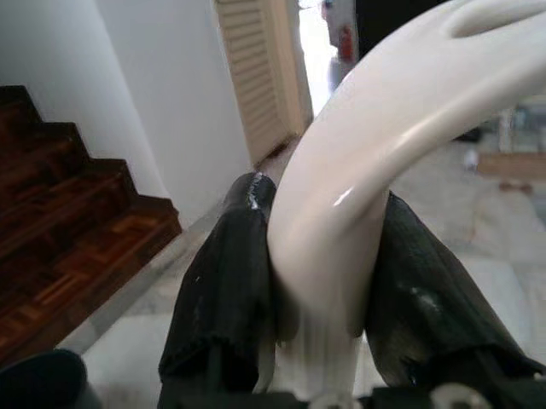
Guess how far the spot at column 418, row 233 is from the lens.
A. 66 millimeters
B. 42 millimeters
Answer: A
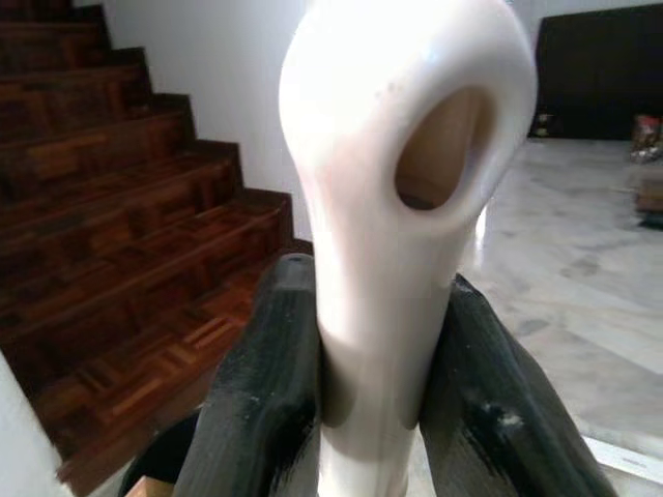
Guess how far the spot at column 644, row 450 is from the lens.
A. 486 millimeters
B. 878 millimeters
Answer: B
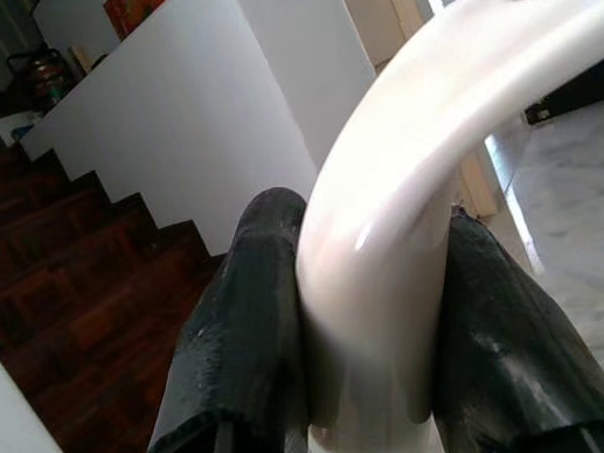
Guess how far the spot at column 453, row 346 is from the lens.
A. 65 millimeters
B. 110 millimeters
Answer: A
